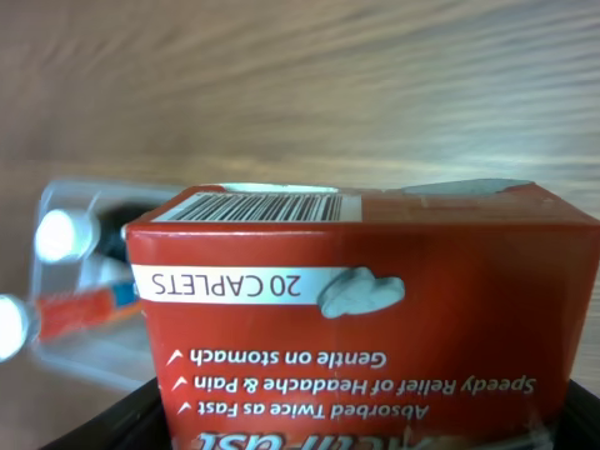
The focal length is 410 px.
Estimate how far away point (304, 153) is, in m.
0.339
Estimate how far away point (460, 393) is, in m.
0.063
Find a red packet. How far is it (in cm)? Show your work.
Pixel: (365, 314)
Edges: (146, 317), (585, 313)
Apparent span = sqrt((585 - 146)^2 + (317 - 313)^2) = 439 px
Real span: about 6.4 cm
Depth = focal length * real span / apparent span = 410 * 6.4 / 439 = 6.0 cm
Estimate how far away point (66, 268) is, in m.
0.406
